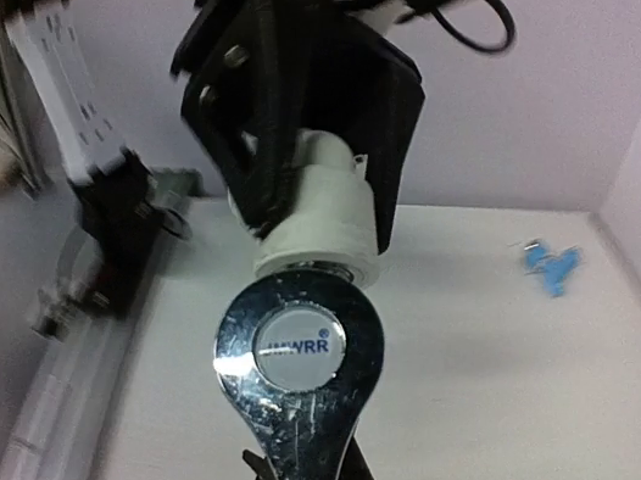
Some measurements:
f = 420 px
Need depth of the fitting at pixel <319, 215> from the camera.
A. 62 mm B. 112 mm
B. 112 mm
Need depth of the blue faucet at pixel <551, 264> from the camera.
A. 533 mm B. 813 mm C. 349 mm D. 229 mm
A. 533 mm
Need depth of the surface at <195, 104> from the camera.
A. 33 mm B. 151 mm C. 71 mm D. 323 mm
B. 151 mm
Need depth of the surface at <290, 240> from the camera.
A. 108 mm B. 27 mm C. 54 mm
A. 108 mm
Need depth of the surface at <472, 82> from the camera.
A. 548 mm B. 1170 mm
A. 548 mm
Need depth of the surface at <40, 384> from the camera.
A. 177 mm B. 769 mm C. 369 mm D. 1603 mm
C. 369 mm
